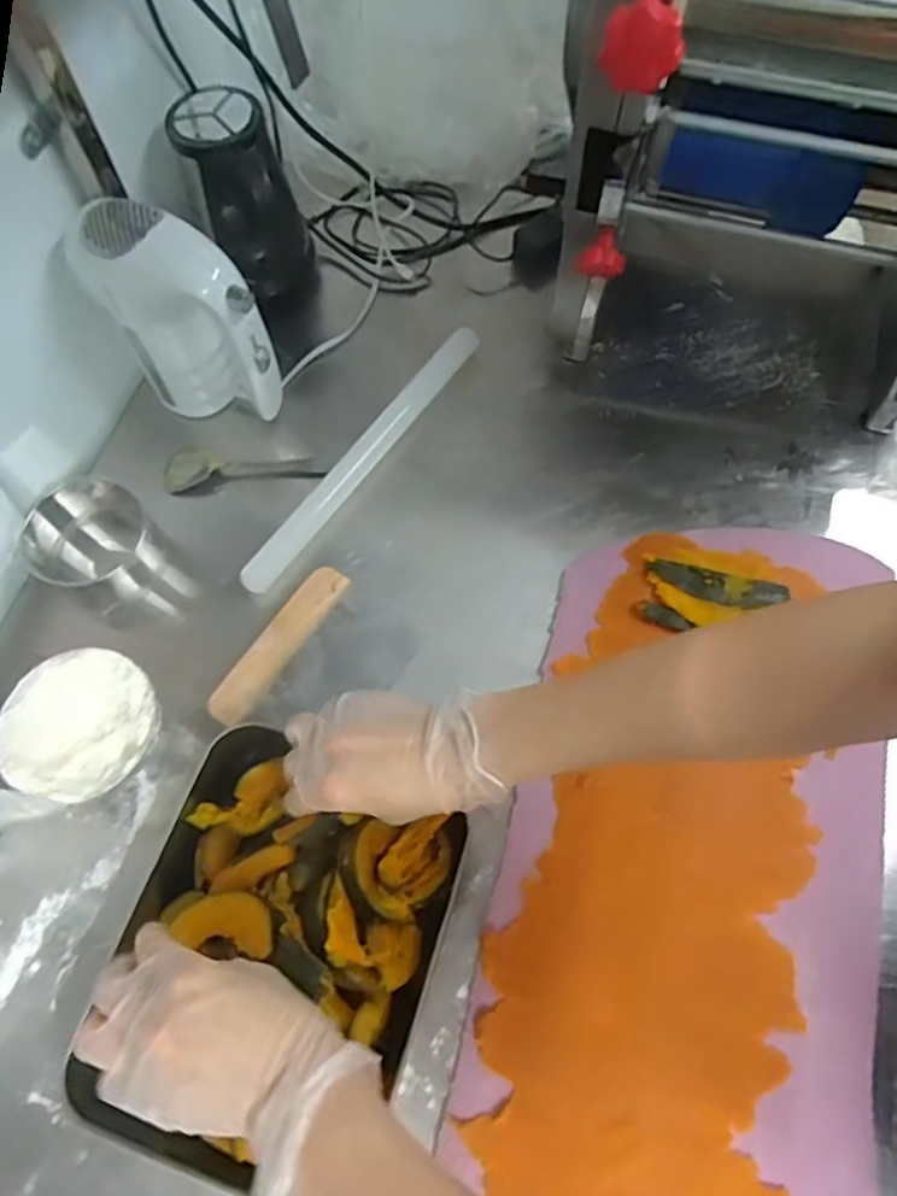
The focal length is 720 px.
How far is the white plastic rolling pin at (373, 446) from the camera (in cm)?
63.6
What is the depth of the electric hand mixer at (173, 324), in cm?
60.2
